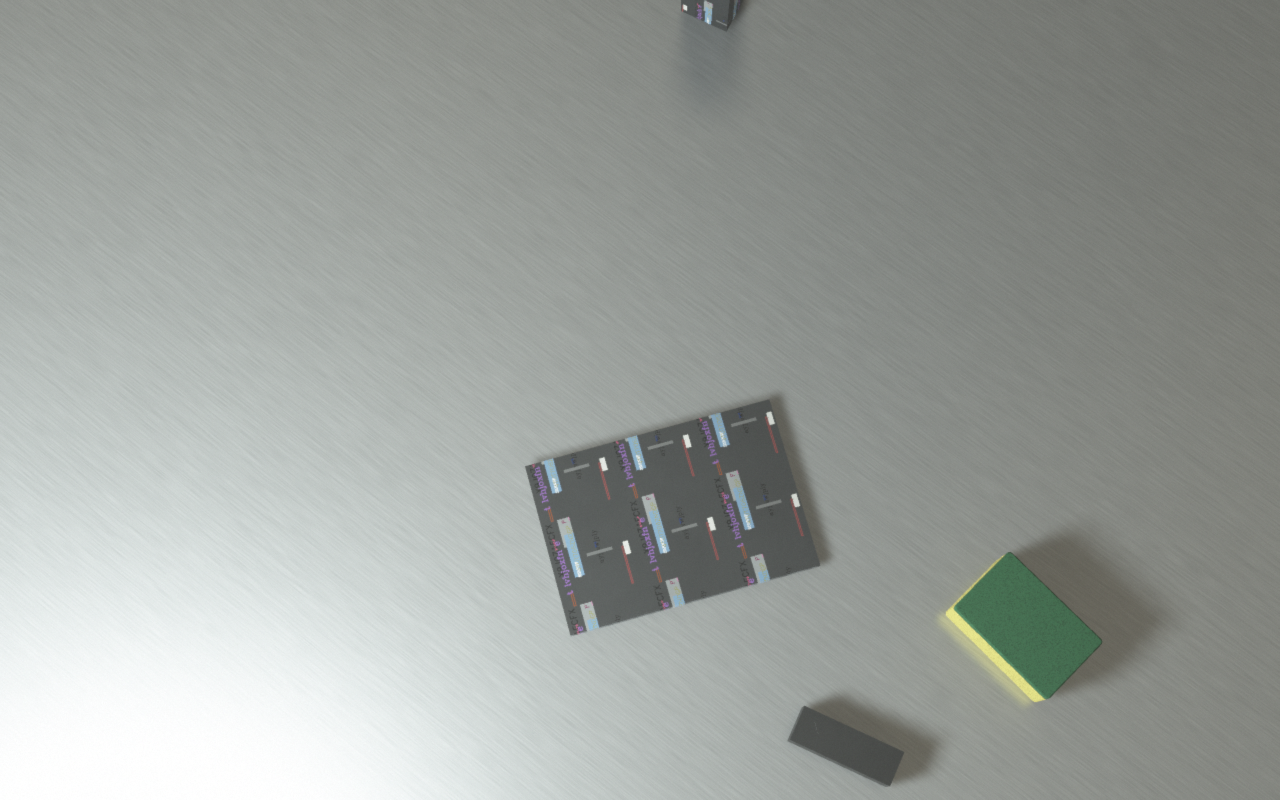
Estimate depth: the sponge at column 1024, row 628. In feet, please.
4.0
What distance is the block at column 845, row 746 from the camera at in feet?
4.0
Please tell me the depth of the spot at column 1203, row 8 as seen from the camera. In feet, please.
4.5
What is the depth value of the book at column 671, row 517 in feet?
4.2
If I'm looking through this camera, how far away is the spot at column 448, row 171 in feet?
4.4
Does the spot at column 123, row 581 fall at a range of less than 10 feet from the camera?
yep
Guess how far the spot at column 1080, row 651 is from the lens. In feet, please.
4.0
